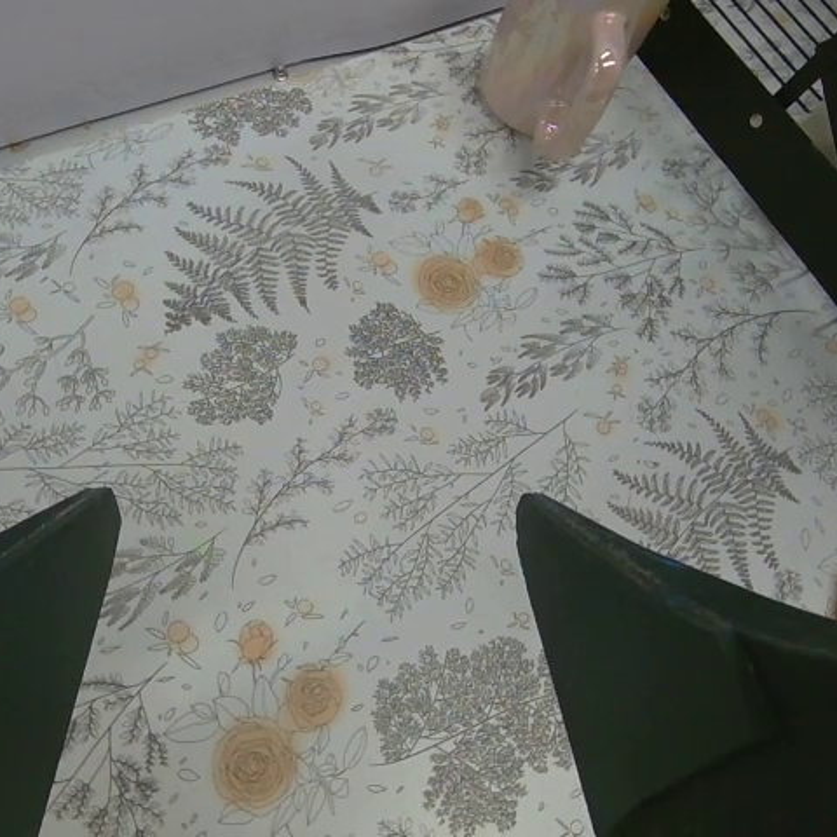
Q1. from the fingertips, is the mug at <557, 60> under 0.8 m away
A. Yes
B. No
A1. A

